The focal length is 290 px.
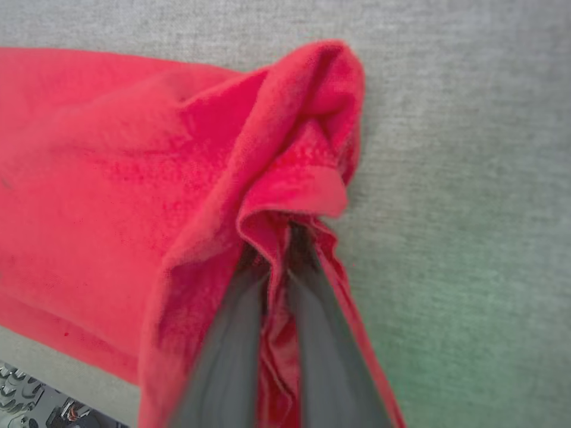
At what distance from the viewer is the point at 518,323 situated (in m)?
0.08

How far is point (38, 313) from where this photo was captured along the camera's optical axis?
0.16 metres

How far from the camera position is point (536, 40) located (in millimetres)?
74

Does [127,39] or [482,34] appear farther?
[127,39]

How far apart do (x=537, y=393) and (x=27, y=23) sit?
241mm

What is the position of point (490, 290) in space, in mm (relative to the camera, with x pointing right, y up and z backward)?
(59, -22, -84)

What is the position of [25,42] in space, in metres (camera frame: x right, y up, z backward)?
(-0.119, 0.079, -0.122)

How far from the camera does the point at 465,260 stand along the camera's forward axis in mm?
84

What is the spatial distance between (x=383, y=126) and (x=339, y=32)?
0.03m

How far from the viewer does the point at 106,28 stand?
10.9cm

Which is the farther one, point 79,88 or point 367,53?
point 79,88

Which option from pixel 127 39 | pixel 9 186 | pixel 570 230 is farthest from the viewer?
pixel 9 186

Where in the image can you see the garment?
(75, 179)

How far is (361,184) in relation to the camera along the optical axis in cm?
8.9

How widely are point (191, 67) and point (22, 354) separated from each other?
0.662 ft

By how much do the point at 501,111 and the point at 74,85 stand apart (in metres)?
0.15

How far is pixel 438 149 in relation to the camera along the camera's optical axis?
0.08 metres

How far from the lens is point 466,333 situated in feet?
0.28
